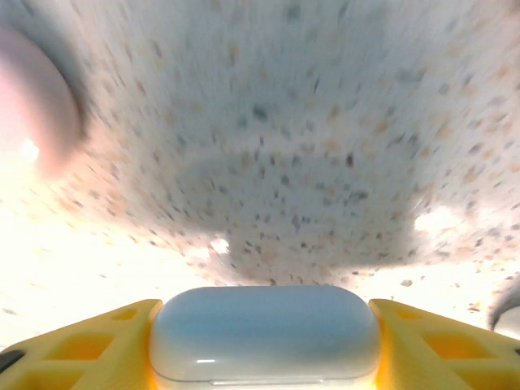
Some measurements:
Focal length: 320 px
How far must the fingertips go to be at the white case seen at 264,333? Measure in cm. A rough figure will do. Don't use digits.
two centimetres
